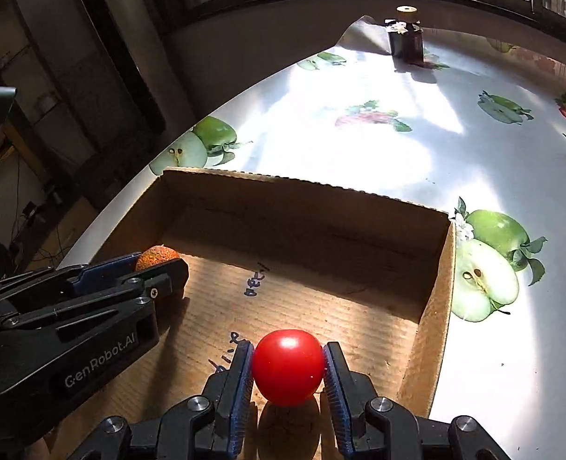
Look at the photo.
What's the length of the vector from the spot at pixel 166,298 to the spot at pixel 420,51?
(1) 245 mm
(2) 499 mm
2
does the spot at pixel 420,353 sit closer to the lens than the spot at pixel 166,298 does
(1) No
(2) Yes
2
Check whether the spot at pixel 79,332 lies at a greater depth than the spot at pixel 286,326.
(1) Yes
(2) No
2
